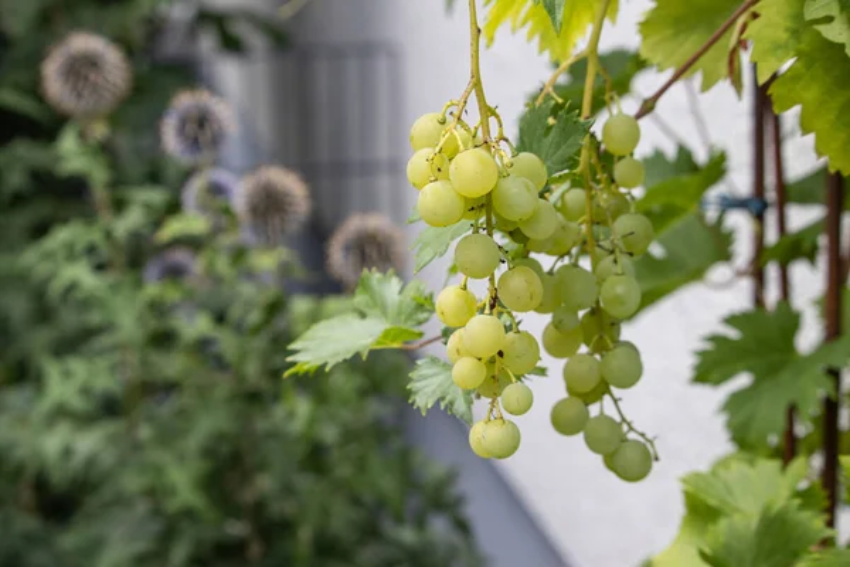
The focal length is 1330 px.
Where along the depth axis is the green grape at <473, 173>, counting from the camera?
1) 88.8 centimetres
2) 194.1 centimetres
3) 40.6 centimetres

3

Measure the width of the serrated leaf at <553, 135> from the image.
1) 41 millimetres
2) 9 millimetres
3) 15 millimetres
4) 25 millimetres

4

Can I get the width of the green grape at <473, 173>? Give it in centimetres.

1.5 centimetres

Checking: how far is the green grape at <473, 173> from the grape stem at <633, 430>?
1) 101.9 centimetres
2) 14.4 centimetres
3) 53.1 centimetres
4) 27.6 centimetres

2

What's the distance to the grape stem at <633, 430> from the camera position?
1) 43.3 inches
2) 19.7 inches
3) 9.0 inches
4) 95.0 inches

2

